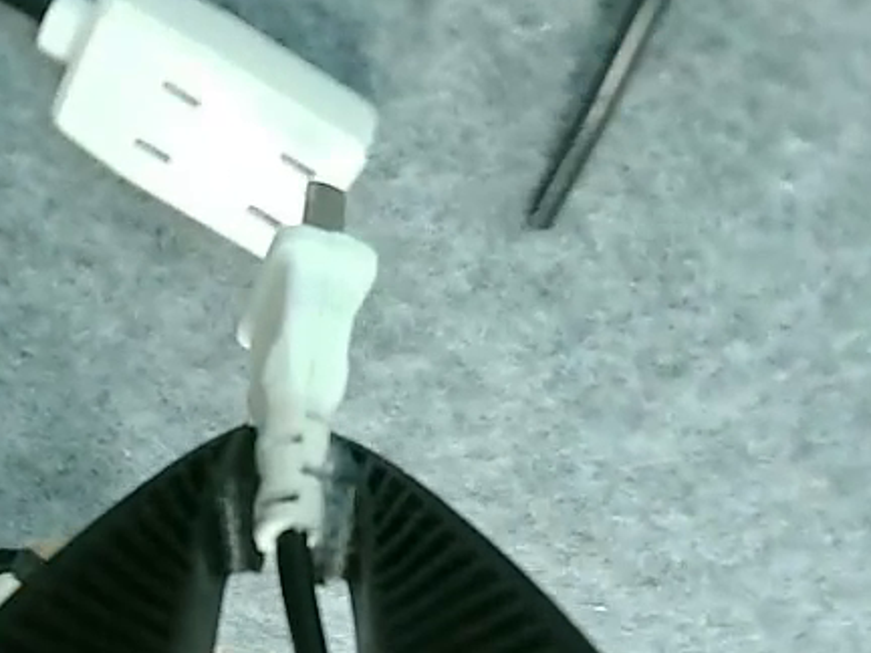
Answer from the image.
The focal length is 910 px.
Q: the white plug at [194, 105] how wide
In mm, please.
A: 32 millimeters
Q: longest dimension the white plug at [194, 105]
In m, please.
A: Around 0.053 meters, longest side.
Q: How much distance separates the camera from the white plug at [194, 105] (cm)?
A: About 14.6 centimeters.
